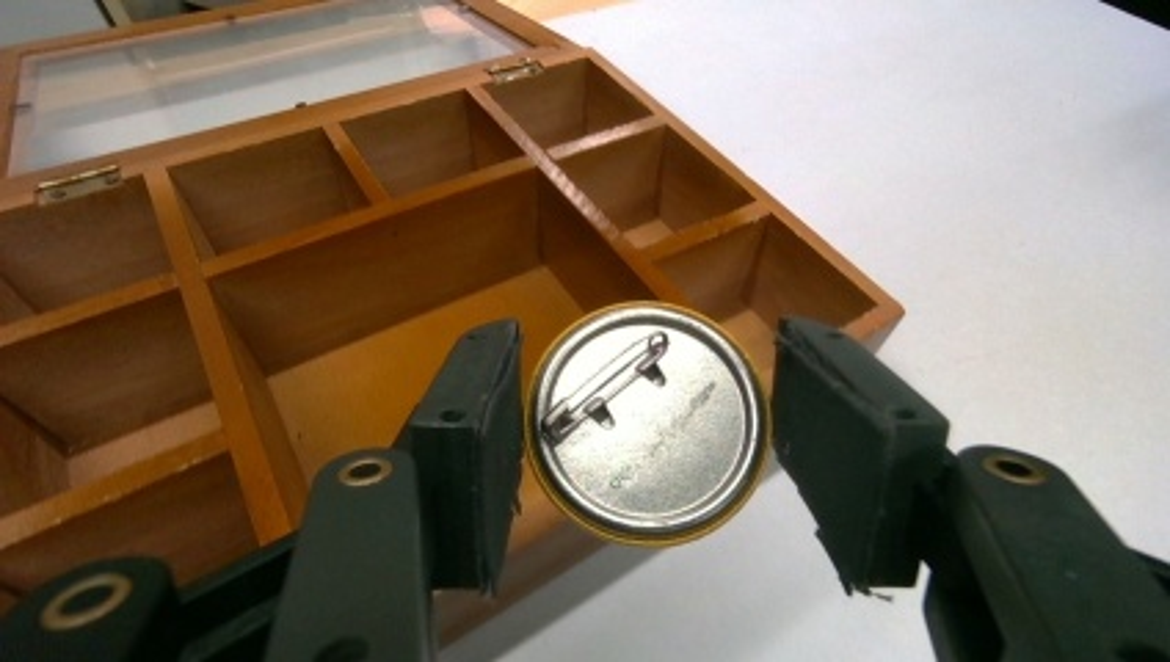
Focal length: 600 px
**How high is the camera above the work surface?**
197 millimeters.

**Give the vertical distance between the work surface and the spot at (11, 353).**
50 millimeters.

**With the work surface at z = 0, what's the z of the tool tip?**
104 millimeters.

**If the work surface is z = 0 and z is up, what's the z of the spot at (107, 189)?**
50 millimeters.

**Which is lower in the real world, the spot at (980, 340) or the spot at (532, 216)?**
The spot at (980, 340).

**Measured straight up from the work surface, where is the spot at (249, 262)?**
53 millimeters.

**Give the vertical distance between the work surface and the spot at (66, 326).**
53 millimeters.

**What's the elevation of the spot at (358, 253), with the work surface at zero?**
42 millimeters.

